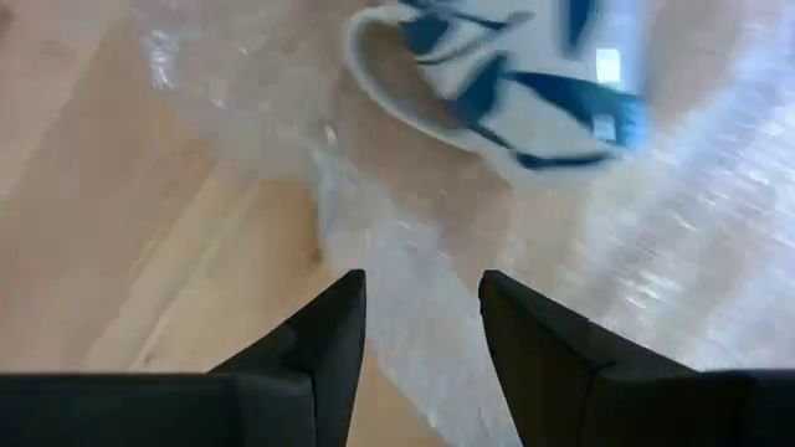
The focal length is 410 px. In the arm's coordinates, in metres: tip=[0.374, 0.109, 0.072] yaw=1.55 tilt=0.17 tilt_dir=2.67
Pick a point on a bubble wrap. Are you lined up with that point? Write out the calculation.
Bubble wrap: pixel (652, 243)
Spot straight below the gripper: (400, 218)
Offset right in the image ≈ 0.148 m
Offset up in the image ≈ -0.018 m
Image right, in the arm's axes = (cos(yaw), sin(yaw)) = (cos(1.55), sin(1.55)) = (0.021, 1.000)
Image up, in the arm's axes = (-sin(yaw), cos(yaw)) = (-1.000, 0.021)
Move = offset right · image right + offset up · image up = 0.148 · (0.021, 1.000) + (-0.018) · (-1.000, 0.021) = (0.021, 0.148) m
New position = tip + move = (0.374, 0.109) + (0.021, 0.148) = (0.395, 0.257) m
Distance to move = √(0.021² + 0.148²) = 0.149 m
Lined up (within 0.02 m)? 0.149 ≥ 0.02, so no
